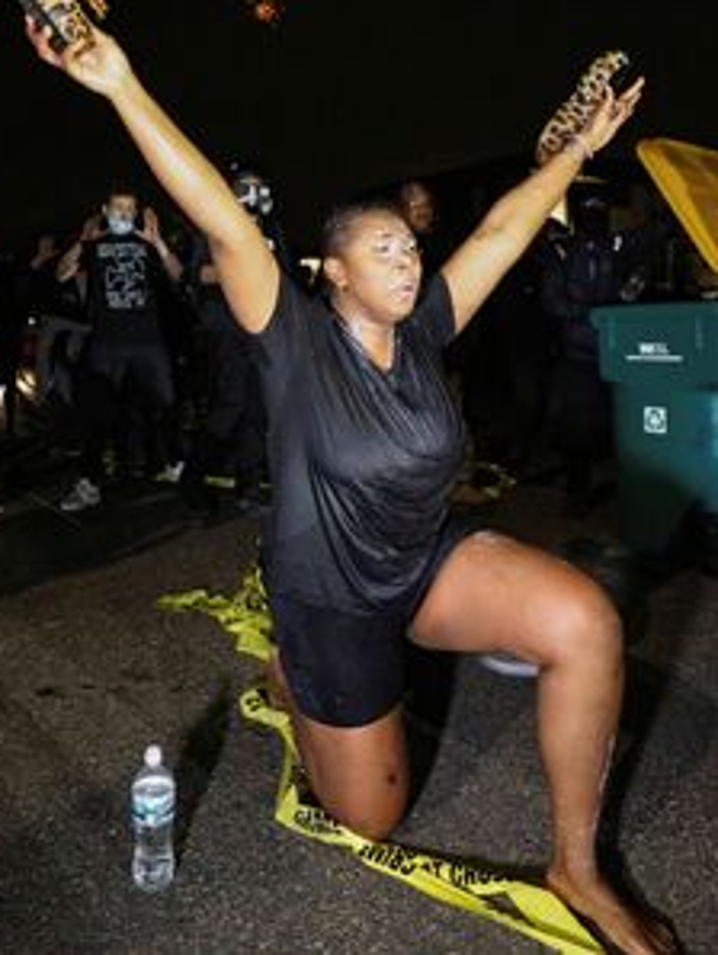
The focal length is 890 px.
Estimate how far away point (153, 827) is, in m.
2.281
